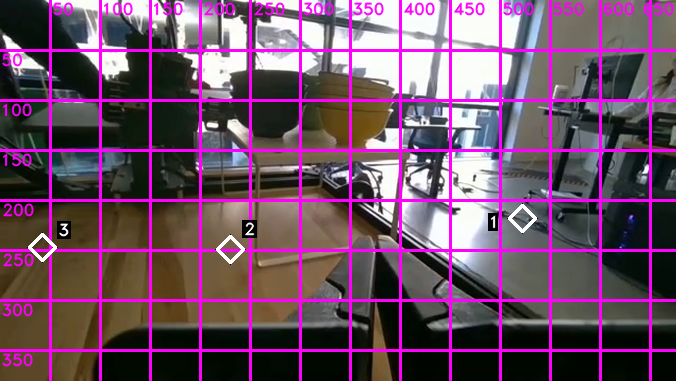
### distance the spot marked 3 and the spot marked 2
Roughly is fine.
0.25 m.

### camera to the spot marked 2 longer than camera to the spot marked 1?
No.

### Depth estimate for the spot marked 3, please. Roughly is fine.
0.46 m.

